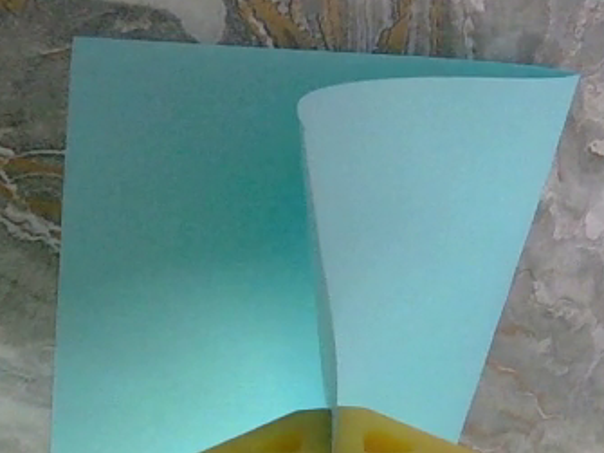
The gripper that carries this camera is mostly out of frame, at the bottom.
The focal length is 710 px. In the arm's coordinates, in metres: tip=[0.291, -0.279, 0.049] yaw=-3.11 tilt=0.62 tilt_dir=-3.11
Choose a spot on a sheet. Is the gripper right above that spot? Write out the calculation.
Sheet: at (190, 251)
Going straight down, the gripper lands at: (211, 323)
Offset right in the image ≈ -0.003 m
Offset up in the image ≈ 0.015 m
Image right, in the arm's axes = (cos(yaw), sin(yaw)) = (cos(-3.11), sin(-3.11)) = (-1.000, -0.032)
Image up, in the arm's axes = (-sin(yaw), cos(yaw)) = (0.032, -1.000)
Move = offset right · image right + offset up · image up = -0.003 · (-1.000, -0.032) + 0.015 · (0.032, -1.000) = (0.003, -0.015) m
Goal = tip + move = (0.291, -0.279) + (0.003, -0.015) = (0.294, -0.294) m
Distance to move = √(0.003² + (-0.015)²) = 0.015 m
Lined up (within 0.02 m)? 0.015 < 0.02, so yes
